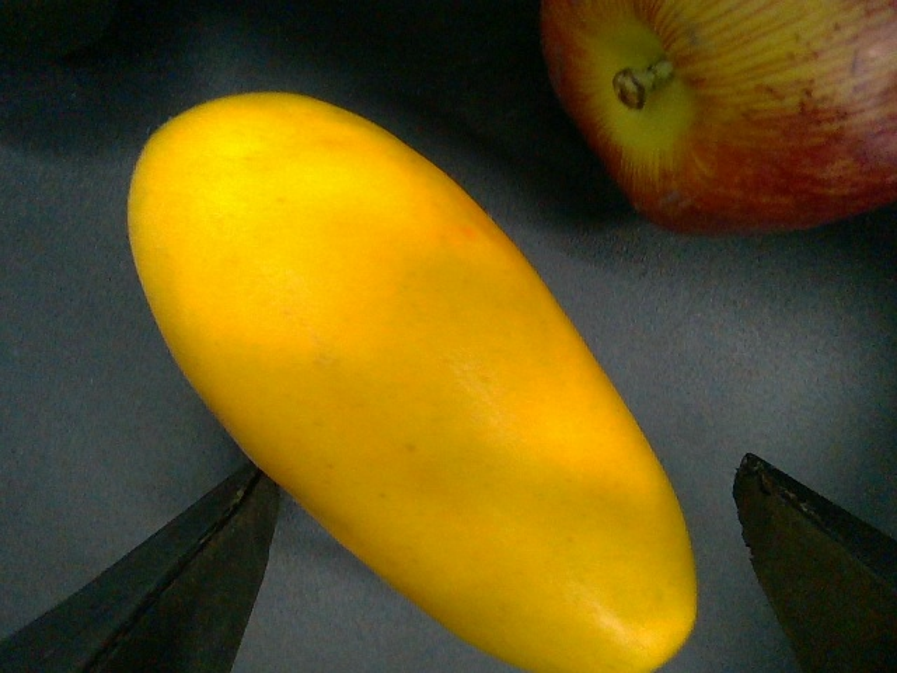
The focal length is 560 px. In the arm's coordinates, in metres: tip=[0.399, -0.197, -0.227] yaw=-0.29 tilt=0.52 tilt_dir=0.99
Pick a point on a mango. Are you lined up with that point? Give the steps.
Mango: at (407, 380)
Going straight down, the gripper lands at: (493, 468)
Gap right in the picture ≈ -0.018 m
Gap up in the picture ≈ 0.018 m
Picture right, in the arm's axes = (cos(yaw), sin(yaw)) = (cos(-0.29), sin(-0.29)) = (0.958, -0.286)
Picture up, in the arm's axes = (-sin(yaw), cos(yaw)) = (0.286, 0.958)
Move = gap right × picture right + gap up × picture up = -0.018 × (0.958, -0.286) + 0.018 × (0.286, 0.958) = (-0.012, 0.022) m
Target = tip + move = (0.399, -0.197) + (-0.012, 0.022) = (0.387, -0.175) m
Length of the move = √((-0.012)² + 0.022²) = 0.025 m
Lined up (within 0.02 m)? 0.025 ≥ 0.02, so no
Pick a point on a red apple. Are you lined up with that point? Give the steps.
Red apple: at (729, 111)
Going straight down, the gripper lands at: (493, 468)
Gap right in the picture ≈ 0.026 m
Gap up in the picture ≈ 0.056 m
Picture right, in the arm's axes = (cos(yaw), sin(yaw)) = (cos(-0.29), sin(-0.29)) = (0.958, -0.286)
Picture up, in the arm's axes = (-sin(yaw), cos(yaw)) = (0.286, 0.958)
Move = gap right × picture right + gap up × picture up = 0.026 × (0.958, -0.286) + 0.056 × (0.286, 0.958) = (0.041, 0.046) m
Target = tip + move = (0.399, -0.197) + (0.041, 0.046) = (0.440, -0.151) m
Length of the move = √(0.041² + 0.046²) = 0.062 m
Lined up (within 0.02 m)? 0.062 ≥ 0.02, so no
